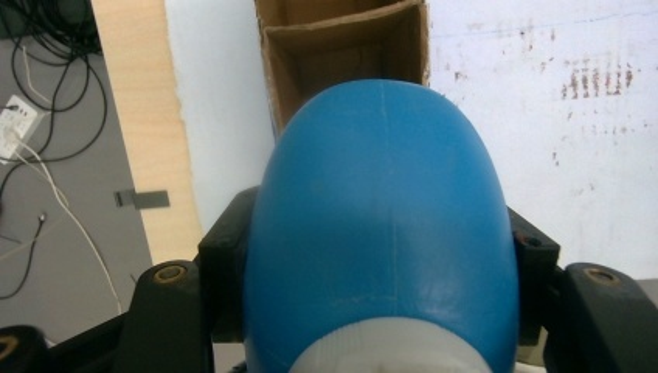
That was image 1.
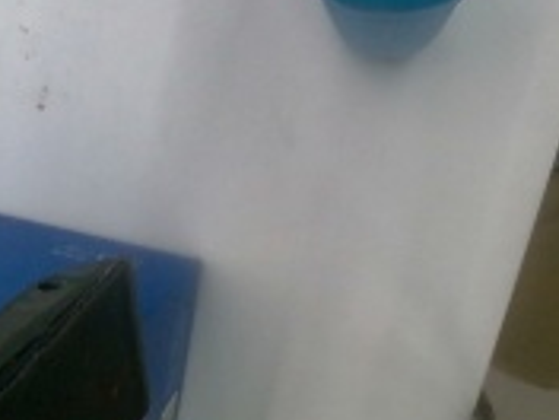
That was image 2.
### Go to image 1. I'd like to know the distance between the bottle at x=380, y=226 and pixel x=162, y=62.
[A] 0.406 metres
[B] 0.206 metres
[A] 0.406 metres

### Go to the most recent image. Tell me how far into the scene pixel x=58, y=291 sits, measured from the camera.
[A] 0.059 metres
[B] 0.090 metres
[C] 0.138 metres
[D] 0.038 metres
[B] 0.090 metres

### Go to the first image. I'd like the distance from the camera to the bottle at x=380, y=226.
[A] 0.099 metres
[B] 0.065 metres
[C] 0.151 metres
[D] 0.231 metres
[B] 0.065 metres

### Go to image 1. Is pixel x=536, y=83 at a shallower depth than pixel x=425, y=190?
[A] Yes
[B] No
[B] No

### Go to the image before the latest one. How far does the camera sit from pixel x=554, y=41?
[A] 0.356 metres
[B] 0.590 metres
[A] 0.356 metres

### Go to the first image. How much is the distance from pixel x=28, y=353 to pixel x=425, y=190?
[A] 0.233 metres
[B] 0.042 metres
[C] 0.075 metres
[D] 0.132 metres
[C] 0.075 metres

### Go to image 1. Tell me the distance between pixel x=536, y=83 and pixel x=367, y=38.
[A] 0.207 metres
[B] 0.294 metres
[A] 0.207 metres

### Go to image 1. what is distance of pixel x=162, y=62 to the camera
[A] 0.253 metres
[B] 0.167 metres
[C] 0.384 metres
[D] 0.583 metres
[C] 0.384 metres

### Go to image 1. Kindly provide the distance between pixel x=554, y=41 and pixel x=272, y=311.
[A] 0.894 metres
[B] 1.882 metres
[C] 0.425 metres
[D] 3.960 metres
[C] 0.425 metres

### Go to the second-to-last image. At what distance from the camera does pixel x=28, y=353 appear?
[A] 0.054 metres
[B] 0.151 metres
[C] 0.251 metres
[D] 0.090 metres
[A] 0.054 metres

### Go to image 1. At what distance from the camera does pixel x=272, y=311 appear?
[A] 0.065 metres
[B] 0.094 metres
[A] 0.065 metres

